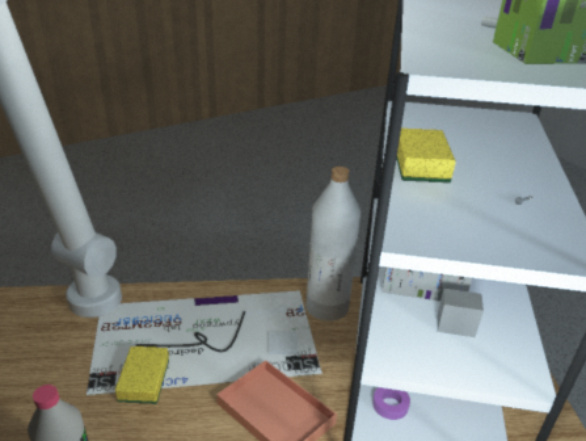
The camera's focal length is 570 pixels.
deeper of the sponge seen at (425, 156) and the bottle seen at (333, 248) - the bottle
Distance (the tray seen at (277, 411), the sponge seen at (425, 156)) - 478 millimetres
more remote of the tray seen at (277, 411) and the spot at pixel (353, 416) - the tray seen at (277, 411)
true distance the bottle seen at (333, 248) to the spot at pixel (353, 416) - 349 millimetres
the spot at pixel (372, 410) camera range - 922 millimetres
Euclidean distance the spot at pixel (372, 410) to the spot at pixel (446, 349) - 214 millimetres
